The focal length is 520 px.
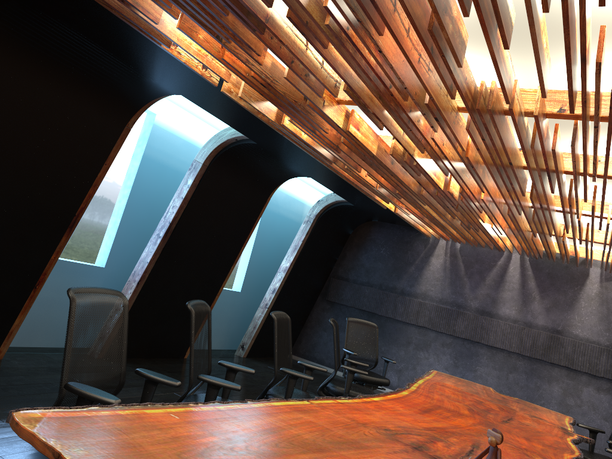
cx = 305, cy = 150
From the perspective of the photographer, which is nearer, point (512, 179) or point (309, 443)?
point (309, 443)

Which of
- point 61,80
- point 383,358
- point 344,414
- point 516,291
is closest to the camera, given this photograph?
point 344,414

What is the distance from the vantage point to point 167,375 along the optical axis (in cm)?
661

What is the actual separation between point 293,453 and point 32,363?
443 cm

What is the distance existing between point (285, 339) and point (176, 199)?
2612 mm

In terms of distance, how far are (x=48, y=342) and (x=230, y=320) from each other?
3754 millimetres

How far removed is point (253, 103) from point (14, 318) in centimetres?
338

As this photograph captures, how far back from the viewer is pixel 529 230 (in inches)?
303

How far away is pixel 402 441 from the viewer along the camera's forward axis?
306cm

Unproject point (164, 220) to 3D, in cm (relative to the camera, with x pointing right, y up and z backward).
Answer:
(-183, -90, -675)

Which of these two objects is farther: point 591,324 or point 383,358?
point 591,324

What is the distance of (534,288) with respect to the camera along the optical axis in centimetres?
902

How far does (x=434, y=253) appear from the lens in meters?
9.99

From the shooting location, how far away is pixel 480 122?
150 inches

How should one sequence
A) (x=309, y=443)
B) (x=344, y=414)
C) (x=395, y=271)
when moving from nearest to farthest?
(x=309, y=443), (x=344, y=414), (x=395, y=271)

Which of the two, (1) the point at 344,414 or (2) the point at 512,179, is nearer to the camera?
(1) the point at 344,414

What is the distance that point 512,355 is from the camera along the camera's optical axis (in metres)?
8.85

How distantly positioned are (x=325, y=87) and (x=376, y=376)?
16.1ft

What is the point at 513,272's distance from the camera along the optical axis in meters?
9.25

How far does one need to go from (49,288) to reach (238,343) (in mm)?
4448

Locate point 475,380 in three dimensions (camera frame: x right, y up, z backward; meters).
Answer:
(2.90, -3.93, -8.98)

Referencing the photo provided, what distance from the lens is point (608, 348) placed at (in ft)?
27.1

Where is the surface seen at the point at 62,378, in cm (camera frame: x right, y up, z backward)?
(-121, -113, -261)
